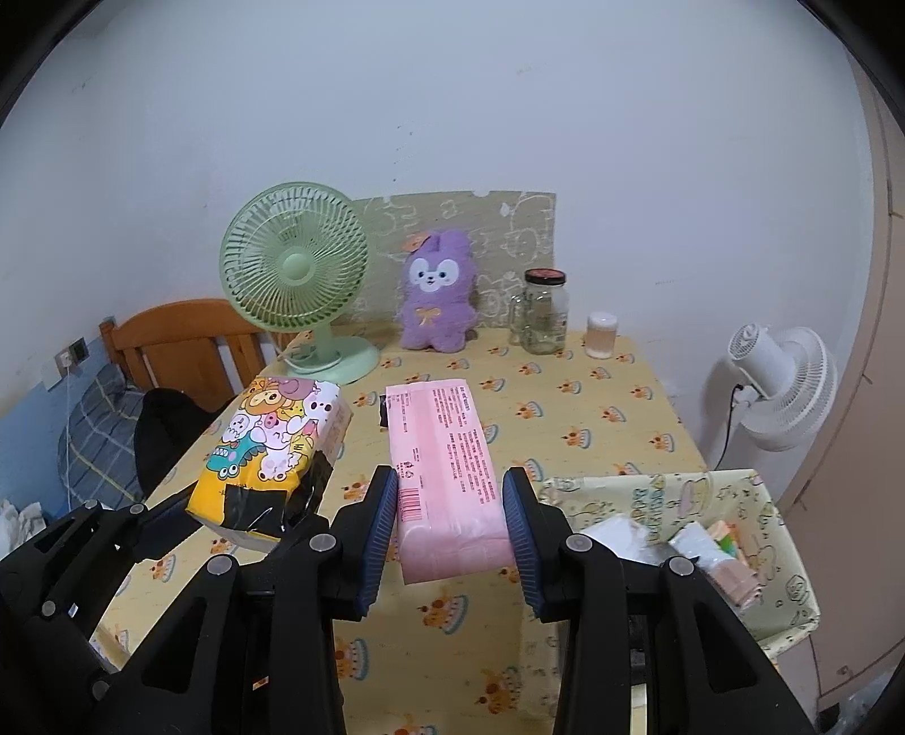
After turning the printed photo 180 degrees, which side of the green desk fan is the purple plush bunny on, right or left? Return JSON. Answer: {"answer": "left"}
A curtain drawn across the picture starting from the right side would cover which first, the green desk fan or the purple plush bunny? Return JSON. Answer: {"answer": "the purple plush bunny"}
Does the green desk fan miss out on being the more distant of it and the purple plush bunny from the lens? Return JSON. Answer: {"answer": "yes"}
Suppose a camera move to centre the cartoon-print fabric basket near x=664, y=504 is too small. Which side of centre will the cartoon-print fabric basket near x=664, y=504 still be on, right or left? Return JSON. Answer: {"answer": "right"}
